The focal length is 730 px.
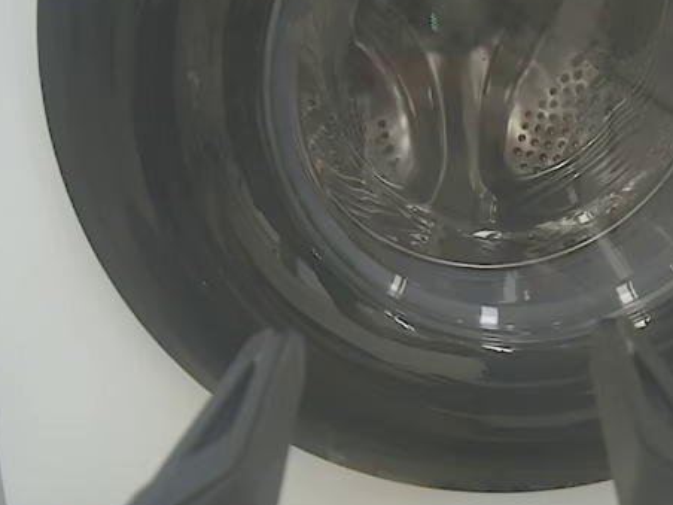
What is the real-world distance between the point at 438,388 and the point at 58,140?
0.248m

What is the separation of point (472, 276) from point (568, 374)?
0.295 ft

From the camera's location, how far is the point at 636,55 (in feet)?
1.323

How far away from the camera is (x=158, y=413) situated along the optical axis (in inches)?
19.11

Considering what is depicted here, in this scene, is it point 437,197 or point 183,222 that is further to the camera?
point 437,197

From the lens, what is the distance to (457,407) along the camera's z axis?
450 mm

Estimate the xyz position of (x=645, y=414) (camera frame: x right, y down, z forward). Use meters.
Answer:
(0.036, 0.019, 0.081)

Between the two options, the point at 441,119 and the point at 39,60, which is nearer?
the point at 39,60

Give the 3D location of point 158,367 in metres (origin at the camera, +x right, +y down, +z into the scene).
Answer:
(-0.105, 0.070, 0.468)

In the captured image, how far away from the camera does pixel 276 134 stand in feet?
1.339

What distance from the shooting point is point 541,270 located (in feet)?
1.574

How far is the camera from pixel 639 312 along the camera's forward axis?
1.452 ft

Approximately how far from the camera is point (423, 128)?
44.7 cm

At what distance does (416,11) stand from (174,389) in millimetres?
270

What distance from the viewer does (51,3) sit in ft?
1.145

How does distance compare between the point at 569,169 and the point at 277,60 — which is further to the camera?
the point at 569,169

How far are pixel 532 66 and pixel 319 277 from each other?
0.177 m

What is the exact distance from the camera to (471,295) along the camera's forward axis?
0.479 m

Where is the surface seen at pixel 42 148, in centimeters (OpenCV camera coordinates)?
(-14.6, -5.2, 40.3)

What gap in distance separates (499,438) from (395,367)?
8.2 centimetres

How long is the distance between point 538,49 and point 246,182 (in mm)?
182
